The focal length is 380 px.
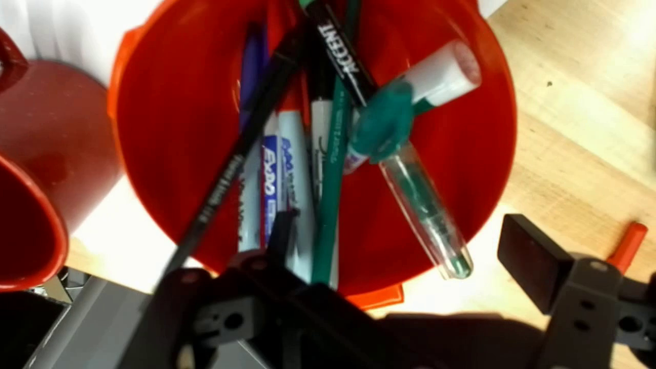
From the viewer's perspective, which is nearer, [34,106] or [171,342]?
[171,342]

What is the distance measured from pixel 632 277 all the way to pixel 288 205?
10.81 inches

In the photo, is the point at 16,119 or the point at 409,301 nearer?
the point at 16,119

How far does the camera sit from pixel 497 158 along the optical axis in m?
0.134

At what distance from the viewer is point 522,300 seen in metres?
0.295

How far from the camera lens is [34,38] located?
0.192m

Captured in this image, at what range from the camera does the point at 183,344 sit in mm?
83

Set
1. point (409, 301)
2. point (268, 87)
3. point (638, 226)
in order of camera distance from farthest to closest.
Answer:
point (409, 301), point (638, 226), point (268, 87)

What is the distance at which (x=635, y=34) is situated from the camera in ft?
0.589

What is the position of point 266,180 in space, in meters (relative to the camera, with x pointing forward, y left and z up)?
(0.152, 0.025, 0.002)

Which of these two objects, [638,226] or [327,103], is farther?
[638,226]

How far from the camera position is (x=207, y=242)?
164 millimetres

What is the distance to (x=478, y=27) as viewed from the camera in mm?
111

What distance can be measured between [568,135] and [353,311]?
0.187 metres

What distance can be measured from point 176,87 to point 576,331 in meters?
0.158

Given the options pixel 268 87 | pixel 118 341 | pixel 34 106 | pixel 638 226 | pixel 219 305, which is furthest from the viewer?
pixel 118 341

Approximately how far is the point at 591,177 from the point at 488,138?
0.438ft

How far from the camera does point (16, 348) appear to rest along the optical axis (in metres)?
0.534

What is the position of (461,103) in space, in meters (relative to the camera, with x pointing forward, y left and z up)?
(0.151, -0.053, 0.033)

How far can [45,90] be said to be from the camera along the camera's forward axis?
0.573 feet

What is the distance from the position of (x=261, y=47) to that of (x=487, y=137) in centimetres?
10.0

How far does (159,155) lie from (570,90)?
203 mm

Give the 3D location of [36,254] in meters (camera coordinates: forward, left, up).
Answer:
(0.173, 0.134, -0.032)
